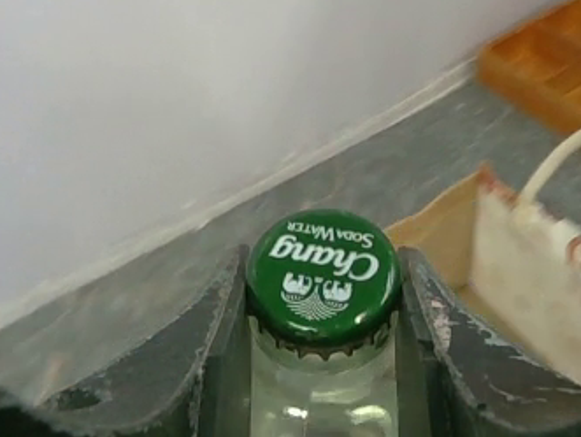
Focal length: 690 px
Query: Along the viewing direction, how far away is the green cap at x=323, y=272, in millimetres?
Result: I'd say 118 millimetres.
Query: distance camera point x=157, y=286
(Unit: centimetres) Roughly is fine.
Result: Roughly 67 centimetres.
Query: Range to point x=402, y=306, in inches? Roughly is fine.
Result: Point x=402, y=306 sits about 4 inches away.
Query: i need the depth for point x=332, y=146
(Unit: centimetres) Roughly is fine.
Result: Close to 74 centimetres.
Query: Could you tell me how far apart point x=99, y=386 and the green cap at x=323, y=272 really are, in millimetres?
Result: Around 48 millimetres.
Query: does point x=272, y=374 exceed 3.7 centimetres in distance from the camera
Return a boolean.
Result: true
